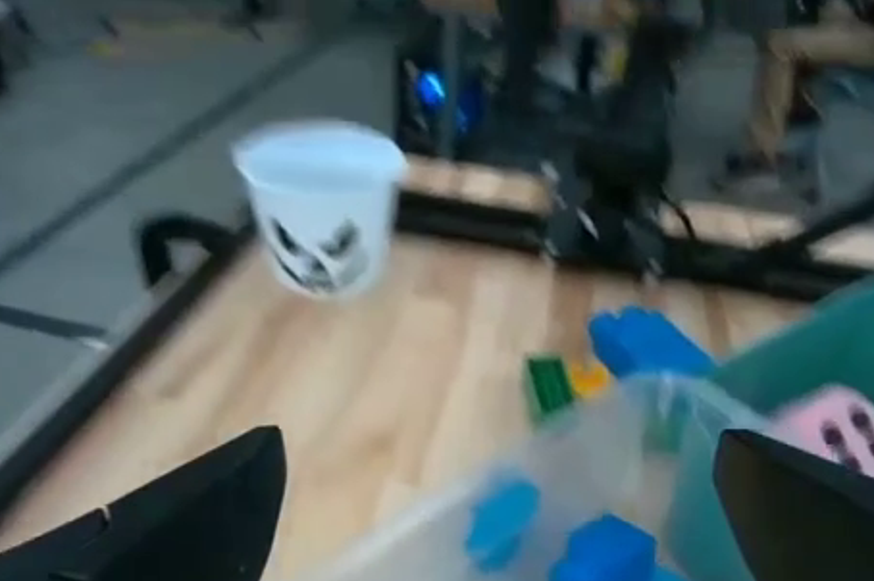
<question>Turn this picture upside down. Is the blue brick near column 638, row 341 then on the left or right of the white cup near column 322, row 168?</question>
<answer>left</answer>
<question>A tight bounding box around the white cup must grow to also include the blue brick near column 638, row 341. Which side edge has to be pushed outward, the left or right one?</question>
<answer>right</answer>
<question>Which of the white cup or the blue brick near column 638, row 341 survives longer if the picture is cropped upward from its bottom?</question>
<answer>the white cup</answer>
